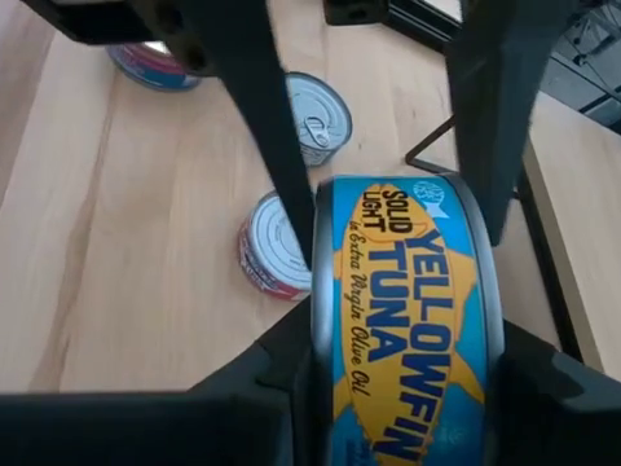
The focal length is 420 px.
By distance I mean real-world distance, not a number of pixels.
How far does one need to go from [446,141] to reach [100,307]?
0.43 meters

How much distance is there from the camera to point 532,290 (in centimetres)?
48.2

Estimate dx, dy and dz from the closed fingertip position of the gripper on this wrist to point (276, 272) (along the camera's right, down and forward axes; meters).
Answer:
(-0.046, 0.009, 0.195)

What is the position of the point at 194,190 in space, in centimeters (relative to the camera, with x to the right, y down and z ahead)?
(-8.8, -3.2, 33.4)

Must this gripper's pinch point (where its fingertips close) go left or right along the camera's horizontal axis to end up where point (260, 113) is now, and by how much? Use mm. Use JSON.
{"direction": "left", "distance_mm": 34}

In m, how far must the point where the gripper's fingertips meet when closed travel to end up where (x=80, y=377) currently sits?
0.22

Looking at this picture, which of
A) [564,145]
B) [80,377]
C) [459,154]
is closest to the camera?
[459,154]

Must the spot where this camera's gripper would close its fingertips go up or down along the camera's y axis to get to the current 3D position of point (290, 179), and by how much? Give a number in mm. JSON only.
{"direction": "up", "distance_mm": 33}

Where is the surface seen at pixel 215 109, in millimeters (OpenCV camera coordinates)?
(-82, -108, 376)

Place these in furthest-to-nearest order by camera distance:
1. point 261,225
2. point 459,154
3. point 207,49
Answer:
1. point 261,225
2. point 459,154
3. point 207,49

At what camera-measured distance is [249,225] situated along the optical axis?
12.27 inches

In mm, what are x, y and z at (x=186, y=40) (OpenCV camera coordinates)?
(-32, -50, 112)

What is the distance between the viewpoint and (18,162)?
0.29 metres

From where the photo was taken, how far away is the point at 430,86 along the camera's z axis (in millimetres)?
563

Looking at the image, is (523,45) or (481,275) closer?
(481,275)

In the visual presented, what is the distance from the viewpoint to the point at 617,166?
392 mm

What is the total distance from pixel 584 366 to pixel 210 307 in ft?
0.87

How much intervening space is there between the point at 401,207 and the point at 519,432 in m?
0.05

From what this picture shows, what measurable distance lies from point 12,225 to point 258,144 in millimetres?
234

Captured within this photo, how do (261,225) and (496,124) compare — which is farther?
(261,225)

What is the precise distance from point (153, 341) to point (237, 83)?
0.723ft

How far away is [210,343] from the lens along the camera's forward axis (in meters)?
0.29

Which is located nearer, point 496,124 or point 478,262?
point 478,262

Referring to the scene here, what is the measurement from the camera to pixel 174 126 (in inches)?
13.79

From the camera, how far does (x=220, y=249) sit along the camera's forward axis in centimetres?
32.4

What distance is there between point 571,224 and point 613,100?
1165 mm

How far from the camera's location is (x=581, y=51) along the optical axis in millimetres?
2818
